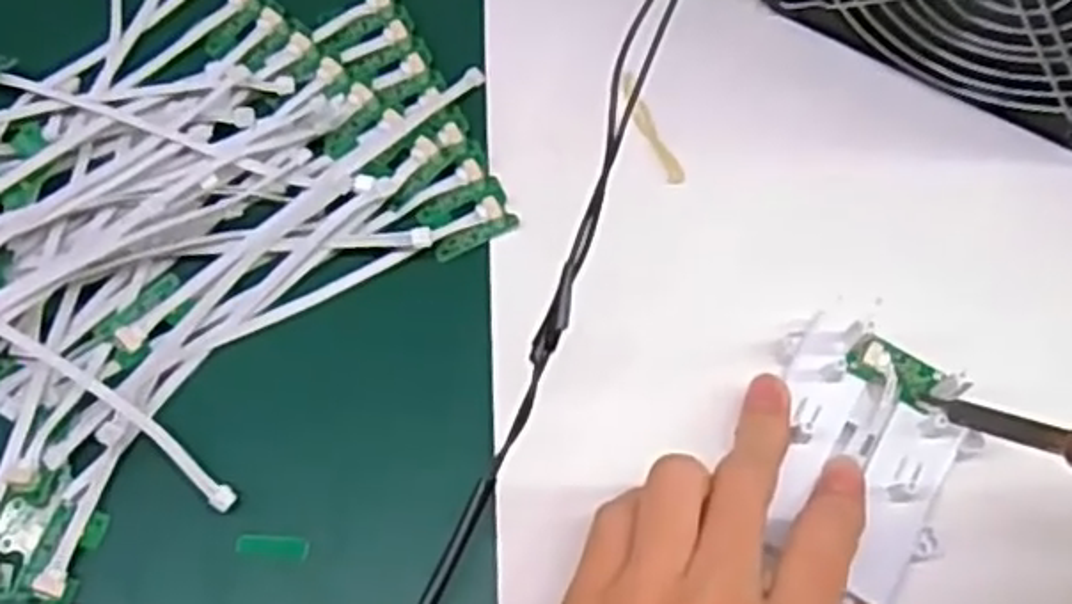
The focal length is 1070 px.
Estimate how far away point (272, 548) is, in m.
0.33
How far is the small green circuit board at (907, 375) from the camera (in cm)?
35.0
